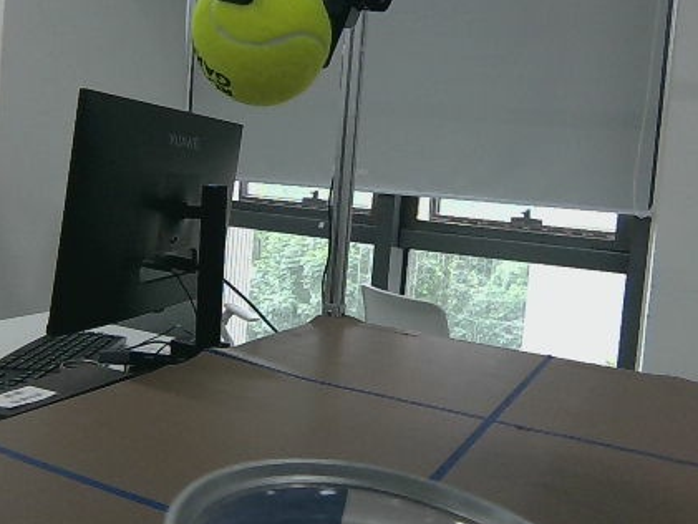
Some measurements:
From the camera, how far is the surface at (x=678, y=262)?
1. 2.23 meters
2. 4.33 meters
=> 1. 2.23 meters
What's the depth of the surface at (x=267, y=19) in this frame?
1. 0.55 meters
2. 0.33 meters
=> 2. 0.33 meters
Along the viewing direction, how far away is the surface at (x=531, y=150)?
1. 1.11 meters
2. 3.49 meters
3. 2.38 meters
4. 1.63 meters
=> 3. 2.38 meters
